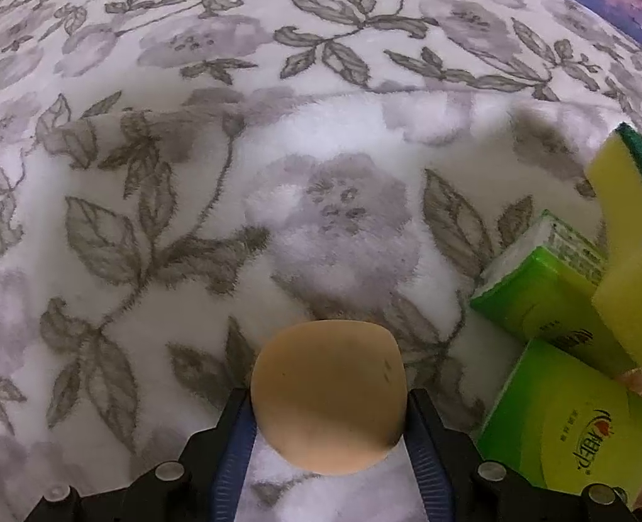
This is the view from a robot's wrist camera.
* **the spot at (94, 383) camera range (m):** 0.119
* **depth to the floral blanket seen at (201, 214) (m):** 0.144
* **the tan round puff seen at (327, 396) z-depth (m):** 0.104
* **the spot at (290, 260) observed depth (m):** 0.139
* **the tan round puff seen at (327, 396) to the floral blanket seen at (201, 214) straight line (m):** 0.085
* **depth order the spot at (475, 83) vs the spot at (38, 312) - farther:** spot at (475, 83)
